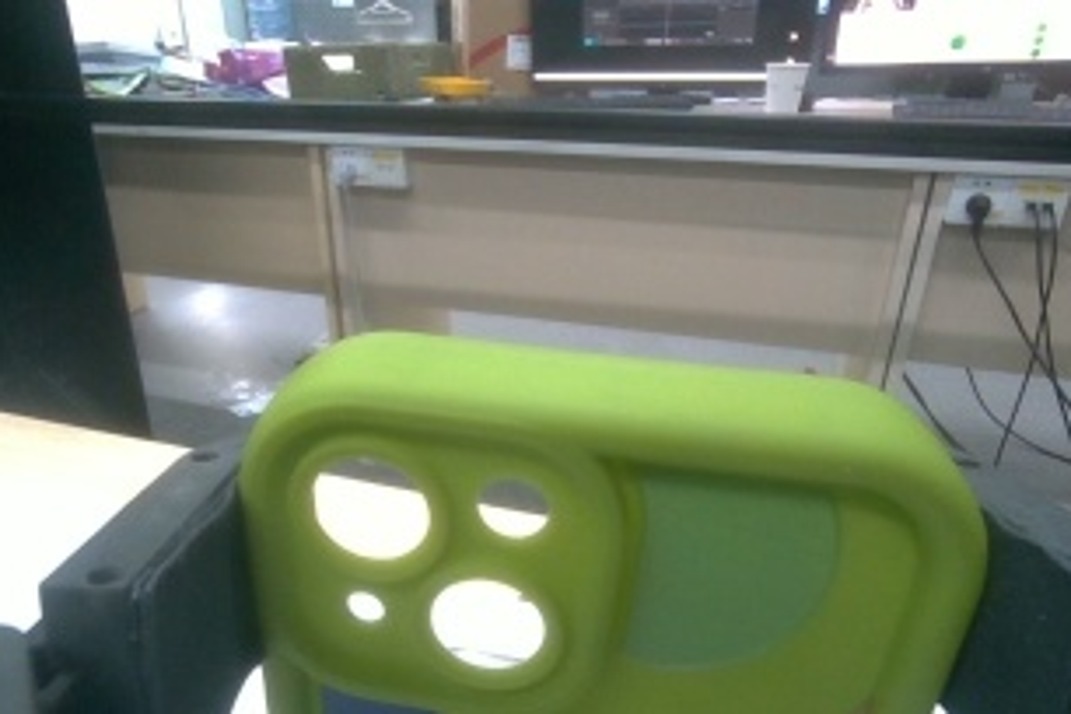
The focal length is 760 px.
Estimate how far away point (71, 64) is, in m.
1.22
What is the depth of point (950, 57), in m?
1.59
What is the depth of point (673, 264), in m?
1.54
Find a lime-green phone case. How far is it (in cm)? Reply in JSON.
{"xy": [628, 649], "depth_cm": 8.4}
